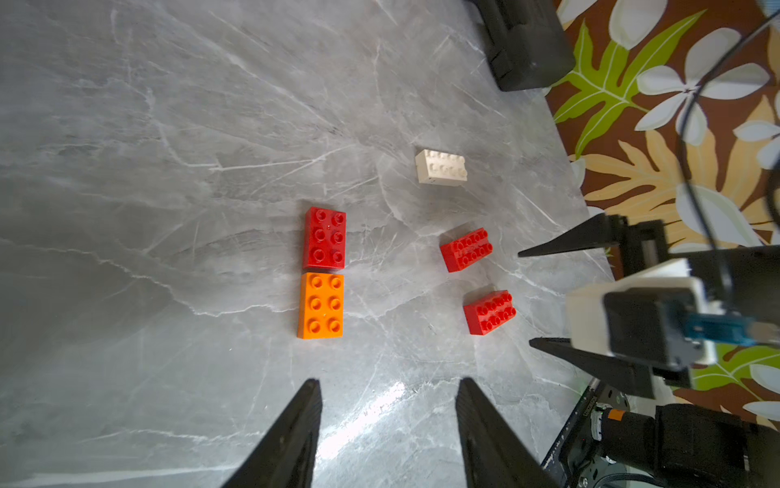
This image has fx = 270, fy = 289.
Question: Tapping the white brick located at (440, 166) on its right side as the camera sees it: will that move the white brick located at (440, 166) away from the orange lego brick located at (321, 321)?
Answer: No

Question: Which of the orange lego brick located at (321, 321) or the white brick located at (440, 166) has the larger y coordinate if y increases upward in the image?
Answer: The white brick

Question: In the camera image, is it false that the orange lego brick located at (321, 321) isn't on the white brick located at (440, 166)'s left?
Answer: Yes

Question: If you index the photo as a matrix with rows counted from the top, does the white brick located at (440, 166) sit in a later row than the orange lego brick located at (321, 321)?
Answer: No

